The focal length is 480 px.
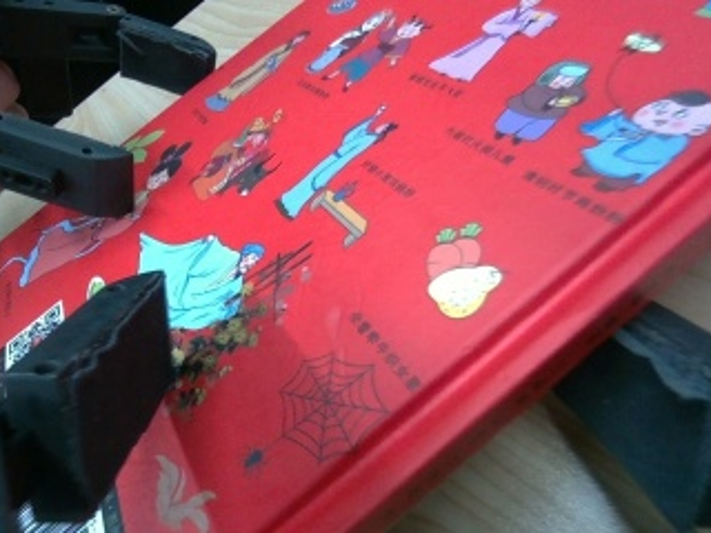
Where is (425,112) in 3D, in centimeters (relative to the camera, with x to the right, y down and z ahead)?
(1.5, -3.4, 10.6)

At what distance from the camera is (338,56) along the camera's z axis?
0.155 meters

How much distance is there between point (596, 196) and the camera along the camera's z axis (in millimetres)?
76

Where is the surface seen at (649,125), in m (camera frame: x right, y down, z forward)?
(0.047, -0.023, 0.081)

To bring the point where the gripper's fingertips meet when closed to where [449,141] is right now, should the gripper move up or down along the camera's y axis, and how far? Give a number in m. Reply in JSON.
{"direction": "up", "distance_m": 0.032}

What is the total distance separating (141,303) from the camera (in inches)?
2.95

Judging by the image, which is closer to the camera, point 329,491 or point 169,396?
point 329,491

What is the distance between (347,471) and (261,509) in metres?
0.014

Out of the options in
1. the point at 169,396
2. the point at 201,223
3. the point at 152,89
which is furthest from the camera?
the point at 152,89

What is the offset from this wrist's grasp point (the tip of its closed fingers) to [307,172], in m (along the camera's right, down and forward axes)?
(-0.013, -0.031, 0.011)

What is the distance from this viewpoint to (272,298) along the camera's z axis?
0.091 meters

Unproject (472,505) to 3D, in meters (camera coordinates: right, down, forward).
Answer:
(0.024, 0.049, 0.100)

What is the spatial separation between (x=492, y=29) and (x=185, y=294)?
3.80 inches

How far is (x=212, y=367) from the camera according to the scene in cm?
8.6

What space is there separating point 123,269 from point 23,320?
0.033 metres

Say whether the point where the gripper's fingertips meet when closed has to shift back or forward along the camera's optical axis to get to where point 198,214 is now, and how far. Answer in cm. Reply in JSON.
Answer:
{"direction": "forward", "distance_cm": 2.1}

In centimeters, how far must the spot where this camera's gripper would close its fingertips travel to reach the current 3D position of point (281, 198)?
3.2

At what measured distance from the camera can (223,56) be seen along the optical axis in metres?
0.280

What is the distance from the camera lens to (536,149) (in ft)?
0.285

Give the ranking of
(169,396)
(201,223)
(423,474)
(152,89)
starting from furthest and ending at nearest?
(152,89) → (201,223) → (169,396) → (423,474)

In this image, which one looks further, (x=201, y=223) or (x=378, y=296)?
(x=201, y=223)

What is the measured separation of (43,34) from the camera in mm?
178

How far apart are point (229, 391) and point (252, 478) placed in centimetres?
1.6

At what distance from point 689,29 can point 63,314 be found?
0.150 m

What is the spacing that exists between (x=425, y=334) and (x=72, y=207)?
0.120 m

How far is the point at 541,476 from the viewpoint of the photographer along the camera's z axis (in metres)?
0.099
